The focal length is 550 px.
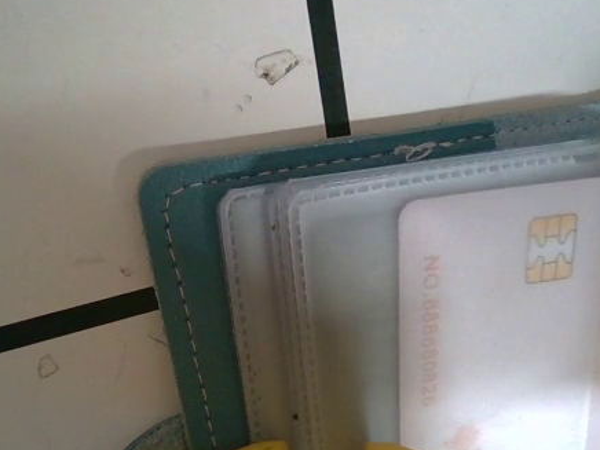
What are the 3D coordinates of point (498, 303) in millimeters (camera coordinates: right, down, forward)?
(33, 13, 88)

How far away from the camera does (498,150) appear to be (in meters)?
0.09

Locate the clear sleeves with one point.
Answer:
[332,280]

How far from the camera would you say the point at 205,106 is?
8.0cm

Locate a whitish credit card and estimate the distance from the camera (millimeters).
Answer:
(511, 335), 90 millimeters

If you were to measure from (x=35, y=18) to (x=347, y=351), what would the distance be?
0.207 feet

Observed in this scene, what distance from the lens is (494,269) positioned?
86mm

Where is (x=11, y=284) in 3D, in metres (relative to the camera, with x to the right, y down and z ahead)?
(-0.041, 0.009, 0.078)

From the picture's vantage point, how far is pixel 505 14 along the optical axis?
3.55 inches

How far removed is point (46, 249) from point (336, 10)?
0.179ft

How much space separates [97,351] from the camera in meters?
0.08

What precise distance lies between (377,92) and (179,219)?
0.120 feet

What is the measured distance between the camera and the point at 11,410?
0.08 meters

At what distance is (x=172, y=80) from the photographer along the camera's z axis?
78mm

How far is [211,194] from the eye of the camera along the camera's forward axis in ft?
0.26

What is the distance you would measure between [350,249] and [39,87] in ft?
0.16
